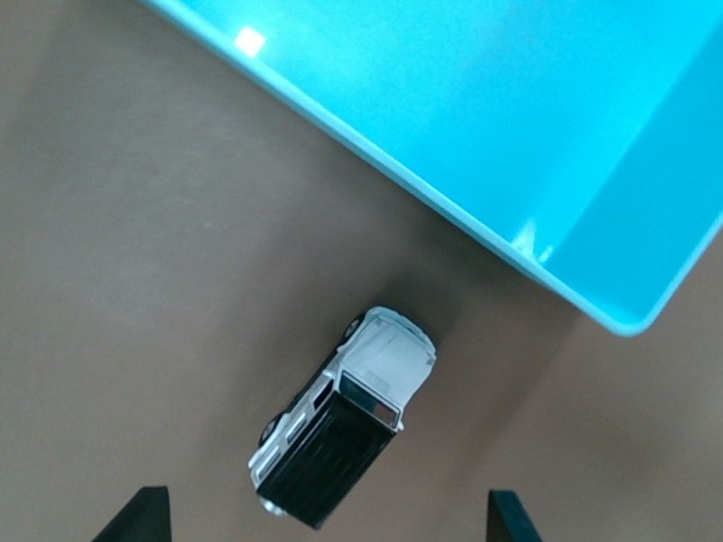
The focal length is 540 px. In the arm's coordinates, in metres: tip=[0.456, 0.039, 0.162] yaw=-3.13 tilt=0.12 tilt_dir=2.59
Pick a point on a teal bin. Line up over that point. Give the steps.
Teal bin: pixel (586, 118)
Where the gripper would land: (319, 359)
Gap right in the picture ≈ 0.163 m
Gap up in the picture ≈ 0.140 m
Picture right, in the arm's axes = (cos(yaw), sin(yaw)) = (cos(-3.13), sin(-3.13)) = (-1.000, -0.012)
Picture up, in the arm's axes = (-sin(yaw), cos(yaw)) = (0.012, -1.000)
Move = gap right × picture right + gap up × picture up = 0.163 × (-1.000, -0.012) + 0.140 × (0.012, -1.000) = (-0.161, -0.142) m
Target = tip + move = (0.456, 0.039) + (-0.161, -0.142) = (0.295, -0.103) m
Length of the move = √((-0.161)² + (-0.142)²) = 0.215 m
Lined up to begin with (within 0.02 m)? 0.215 ≥ 0.02, so no
